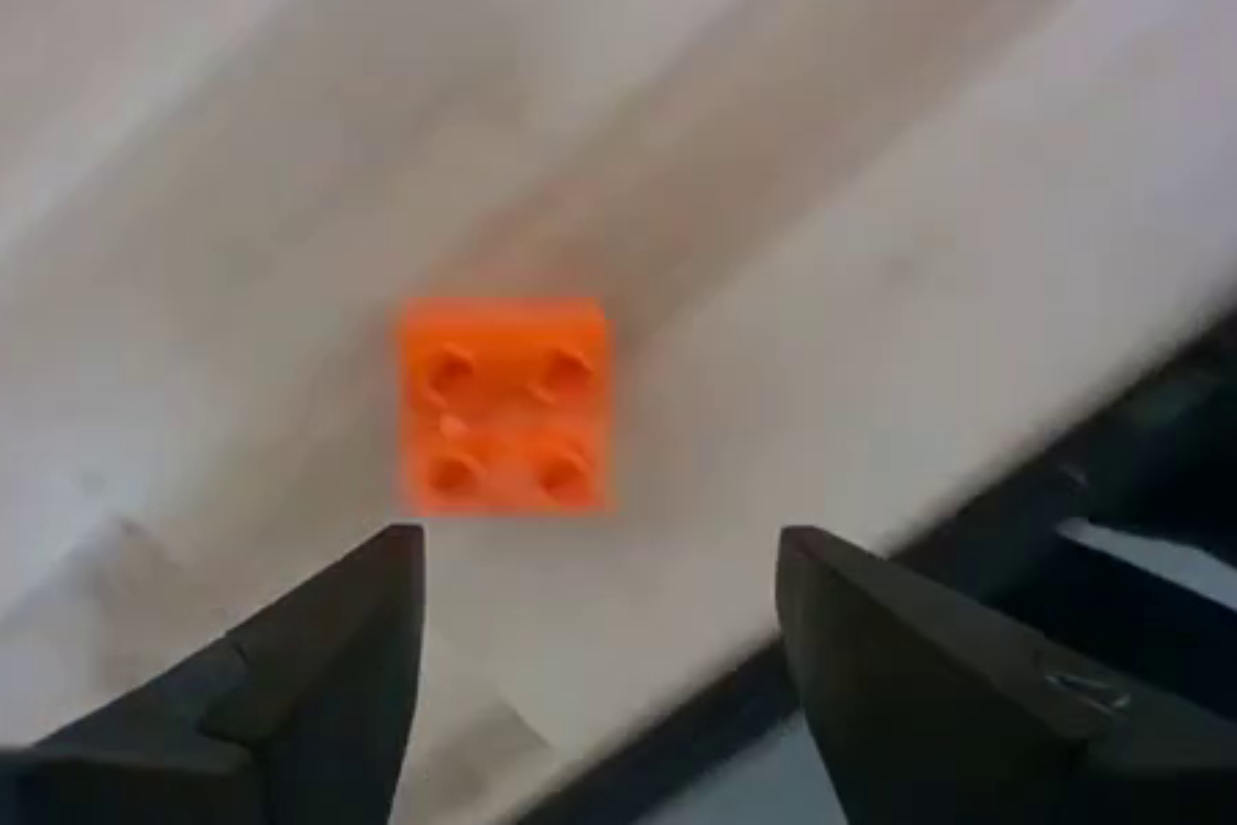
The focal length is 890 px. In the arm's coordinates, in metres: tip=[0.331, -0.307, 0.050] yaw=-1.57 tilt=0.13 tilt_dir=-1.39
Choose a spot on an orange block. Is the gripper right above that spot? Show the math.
Orange block: at (501, 356)
Going straight down, the gripper lands at: (568, 471)
Error right in the picture ≈ -0.010 m
Error up in the picture ≈ 0.019 m
Picture right, in the arm's axes = (cos(yaw), sin(yaw)) = (cos(-1.57), sin(-1.57)) = (0.001, -1.000)
Picture up, in the arm's axes = (-sin(yaw), cos(yaw)) = (1.000, 0.001)
Move = error right × picture right + error up × picture up = -0.010 × (0.001, -1.000) + 0.019 × (1.000, 0.001) = (0.019, 0.010) m
Goal = tip + move = (0.331, -0.307) + (0.019, 0.010) = (0.350, -0.297) m
Length of the move = √(0.019² + 0.010²) = 0.021 m
Lined up (within 0.02 m)? 0.021 ≥ 0.02, so no
